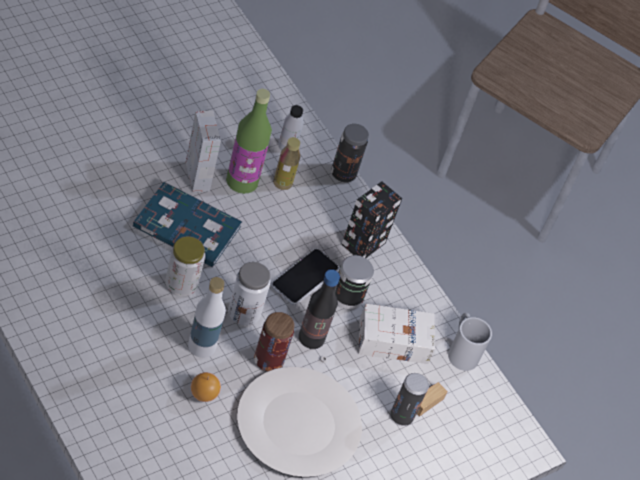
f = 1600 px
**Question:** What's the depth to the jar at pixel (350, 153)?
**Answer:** 3.68 m

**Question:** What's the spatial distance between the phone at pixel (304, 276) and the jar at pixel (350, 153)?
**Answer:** 0.32 m

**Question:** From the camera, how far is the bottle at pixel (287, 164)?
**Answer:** 3.65 m

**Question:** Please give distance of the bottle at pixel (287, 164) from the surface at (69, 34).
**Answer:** 0.67 m

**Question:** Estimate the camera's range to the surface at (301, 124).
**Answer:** 3.73 m

